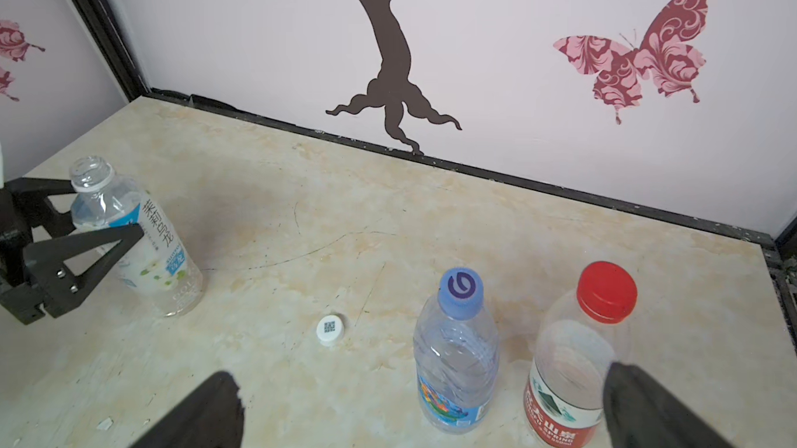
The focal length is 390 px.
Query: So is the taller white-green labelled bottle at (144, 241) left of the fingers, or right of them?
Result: left
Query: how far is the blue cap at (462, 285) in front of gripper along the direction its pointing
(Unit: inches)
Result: 5.8 in
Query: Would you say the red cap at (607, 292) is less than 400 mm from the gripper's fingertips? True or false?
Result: true
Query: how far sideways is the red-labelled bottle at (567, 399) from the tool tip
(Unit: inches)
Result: right 4.0 in
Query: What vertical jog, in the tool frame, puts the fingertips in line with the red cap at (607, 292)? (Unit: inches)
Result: down 3.1 in
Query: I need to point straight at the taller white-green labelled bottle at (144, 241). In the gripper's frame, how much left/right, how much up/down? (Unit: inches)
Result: left 11.1 in, down 5.9 in
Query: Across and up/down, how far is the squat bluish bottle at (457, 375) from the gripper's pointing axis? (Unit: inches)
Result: right 0.9 in, down 6.9 in
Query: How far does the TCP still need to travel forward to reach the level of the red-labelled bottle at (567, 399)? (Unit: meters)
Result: 0.121 m
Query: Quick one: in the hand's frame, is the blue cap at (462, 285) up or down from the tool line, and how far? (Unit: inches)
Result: down 4.1 in
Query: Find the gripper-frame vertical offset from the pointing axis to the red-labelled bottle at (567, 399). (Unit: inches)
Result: down 7.0 in
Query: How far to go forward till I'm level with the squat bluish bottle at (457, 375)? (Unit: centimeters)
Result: 13.6 cm
